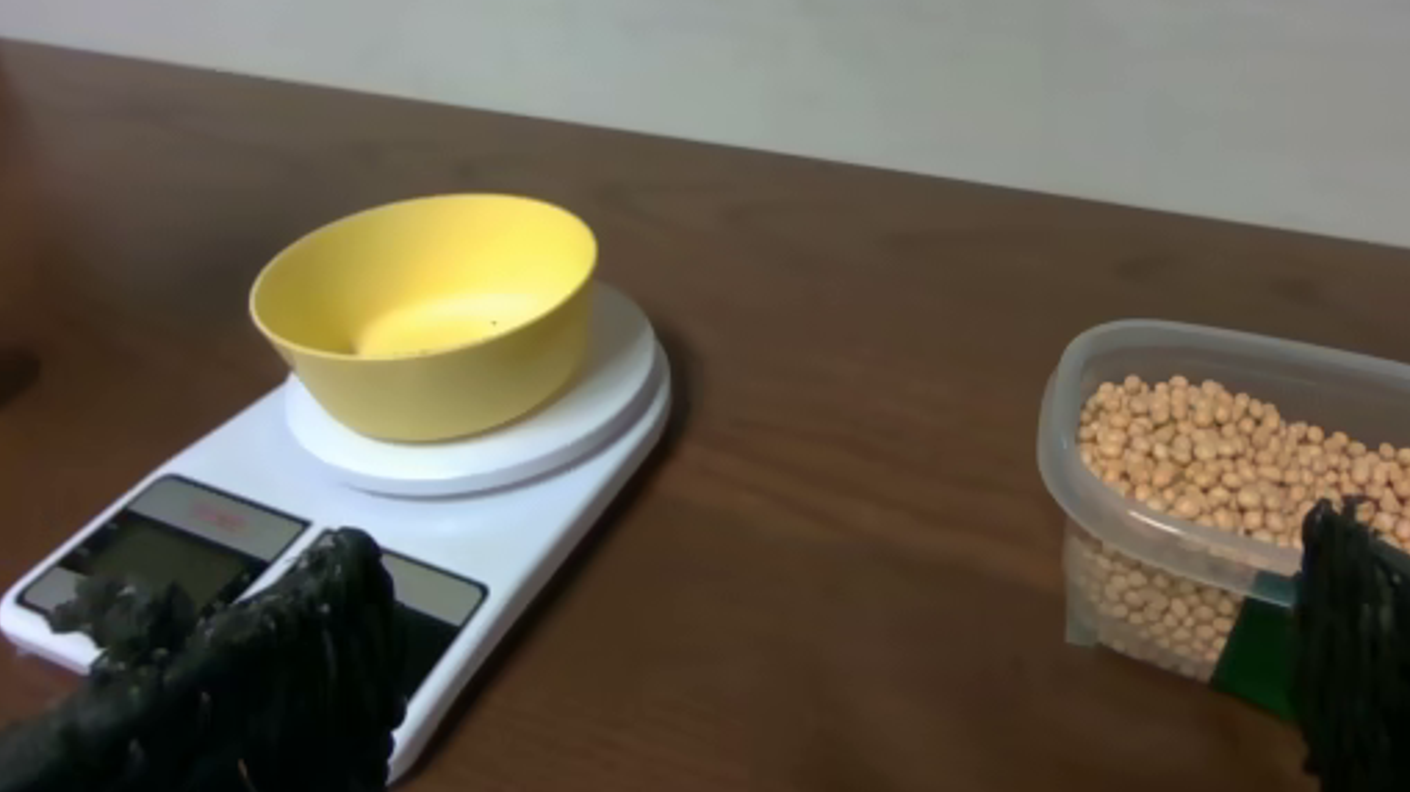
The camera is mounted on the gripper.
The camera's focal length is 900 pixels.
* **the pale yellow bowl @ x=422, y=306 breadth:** 11.1 cm
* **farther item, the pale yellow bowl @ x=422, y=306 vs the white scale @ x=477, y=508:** the pale yellow bowl
